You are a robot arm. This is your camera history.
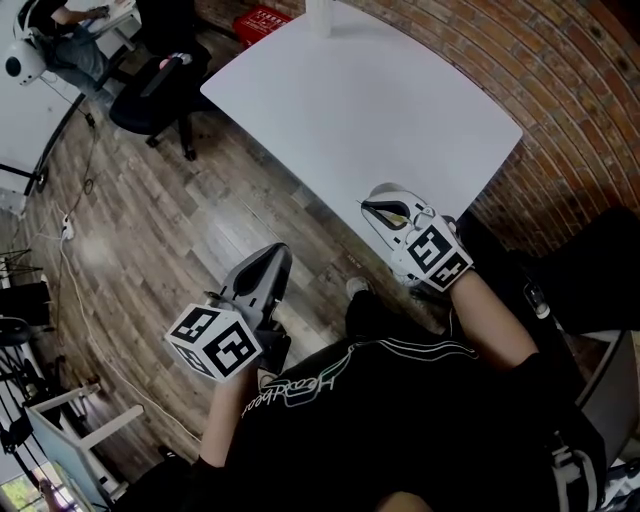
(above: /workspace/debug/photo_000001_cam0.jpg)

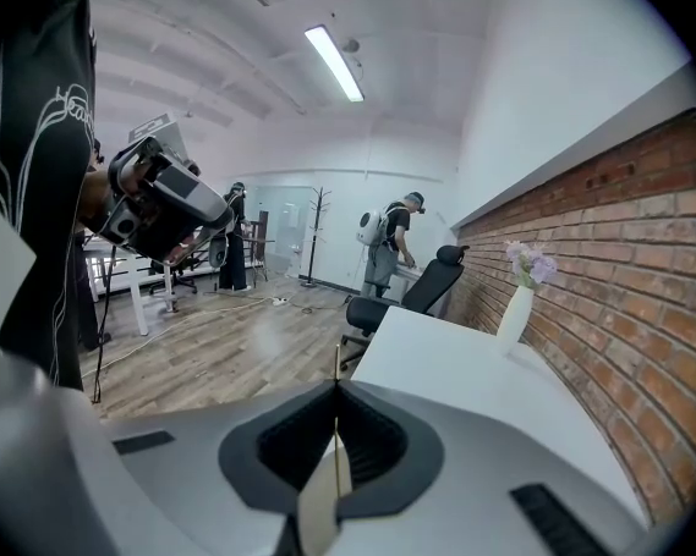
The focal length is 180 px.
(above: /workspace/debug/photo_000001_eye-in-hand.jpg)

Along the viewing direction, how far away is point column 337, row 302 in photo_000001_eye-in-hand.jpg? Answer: 2.78 m
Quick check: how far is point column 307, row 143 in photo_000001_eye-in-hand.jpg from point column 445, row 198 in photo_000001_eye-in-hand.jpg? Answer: 2.64 m
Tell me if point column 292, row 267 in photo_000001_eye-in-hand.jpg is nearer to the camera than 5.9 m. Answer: Yes
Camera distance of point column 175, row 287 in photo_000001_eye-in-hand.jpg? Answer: 1.96 m
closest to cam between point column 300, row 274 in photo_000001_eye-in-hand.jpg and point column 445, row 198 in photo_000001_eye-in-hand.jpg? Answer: Point column 445, row 198 in photo_000001_eye-in-hand.jpg
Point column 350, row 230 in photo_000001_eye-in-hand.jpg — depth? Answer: 3.05 m
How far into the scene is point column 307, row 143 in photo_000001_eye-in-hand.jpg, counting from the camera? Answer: 3.05 m
